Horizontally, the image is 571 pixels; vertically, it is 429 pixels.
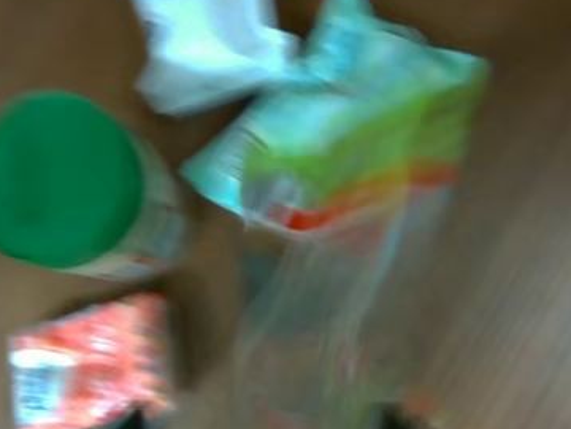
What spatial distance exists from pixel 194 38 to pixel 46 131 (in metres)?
0.10

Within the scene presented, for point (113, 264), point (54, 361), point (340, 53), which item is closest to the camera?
point (113, 264)

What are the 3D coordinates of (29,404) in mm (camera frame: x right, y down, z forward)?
(-116, 86, 223)

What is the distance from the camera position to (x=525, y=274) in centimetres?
24.5

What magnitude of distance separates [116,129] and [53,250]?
0.163 feet

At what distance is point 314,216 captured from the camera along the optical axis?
0.810ft

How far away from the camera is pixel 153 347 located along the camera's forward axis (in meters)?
0.23

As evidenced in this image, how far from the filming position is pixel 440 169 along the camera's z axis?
257 mm

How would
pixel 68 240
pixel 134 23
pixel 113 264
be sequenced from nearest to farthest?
pixel 68 240
pixel 113 264
pixel 134 23

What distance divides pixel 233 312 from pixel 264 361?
2.8cm

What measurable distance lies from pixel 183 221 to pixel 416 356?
13.2 centimetres

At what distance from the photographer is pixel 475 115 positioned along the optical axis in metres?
0.26

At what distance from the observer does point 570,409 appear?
0.23 meters

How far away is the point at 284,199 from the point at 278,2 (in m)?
0.12

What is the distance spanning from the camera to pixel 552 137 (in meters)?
0.26

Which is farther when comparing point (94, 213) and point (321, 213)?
point (321, 213)

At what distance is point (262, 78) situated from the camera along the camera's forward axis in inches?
10.22

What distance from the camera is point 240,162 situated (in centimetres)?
23.9

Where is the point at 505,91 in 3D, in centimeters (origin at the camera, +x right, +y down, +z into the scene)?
(11.0, -6.1, 26.4)

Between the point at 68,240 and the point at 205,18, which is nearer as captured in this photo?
the point at 68,240

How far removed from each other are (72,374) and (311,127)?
157mm

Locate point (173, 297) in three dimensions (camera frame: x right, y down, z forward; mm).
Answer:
(-57, 43, 259)
